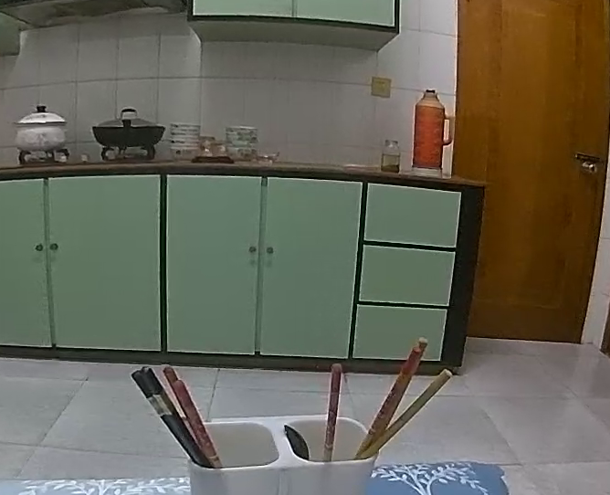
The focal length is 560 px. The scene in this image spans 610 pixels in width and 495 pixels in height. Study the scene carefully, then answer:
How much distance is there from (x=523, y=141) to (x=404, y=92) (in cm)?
64.6

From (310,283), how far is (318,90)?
94.6cm

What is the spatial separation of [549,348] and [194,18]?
2.28 meters

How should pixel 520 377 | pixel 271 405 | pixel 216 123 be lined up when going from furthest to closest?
pixel 216 123, pixel 520 377, pixel 271 405

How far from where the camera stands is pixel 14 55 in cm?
237.0

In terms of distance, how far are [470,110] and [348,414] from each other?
158.0 centimetres

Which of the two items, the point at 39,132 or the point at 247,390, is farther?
the point at 39,132

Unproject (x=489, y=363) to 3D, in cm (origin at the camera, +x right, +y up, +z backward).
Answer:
(84.7, -49.7, -241.0)

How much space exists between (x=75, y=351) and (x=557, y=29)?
2754 millimetres

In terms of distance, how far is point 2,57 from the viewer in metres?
2.37

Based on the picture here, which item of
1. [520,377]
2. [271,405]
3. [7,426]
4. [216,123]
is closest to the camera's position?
[7,426]

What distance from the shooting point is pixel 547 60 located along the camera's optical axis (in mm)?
2554

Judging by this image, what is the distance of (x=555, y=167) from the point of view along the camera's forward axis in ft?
8.72

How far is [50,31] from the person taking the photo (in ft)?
7.77

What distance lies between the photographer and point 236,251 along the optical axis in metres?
2.08

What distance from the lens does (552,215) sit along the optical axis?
2705 mm

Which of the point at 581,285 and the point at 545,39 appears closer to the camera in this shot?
the point at 545,39

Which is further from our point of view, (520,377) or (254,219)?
(520,377)

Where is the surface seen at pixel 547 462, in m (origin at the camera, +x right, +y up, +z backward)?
(0.797, -0.652, -1.584)

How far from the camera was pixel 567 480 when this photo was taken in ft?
4.82

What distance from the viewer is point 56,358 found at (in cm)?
210.9

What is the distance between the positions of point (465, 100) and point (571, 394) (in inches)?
55.97

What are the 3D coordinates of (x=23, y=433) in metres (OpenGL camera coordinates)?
(-0.877, -0.558, -1.516)
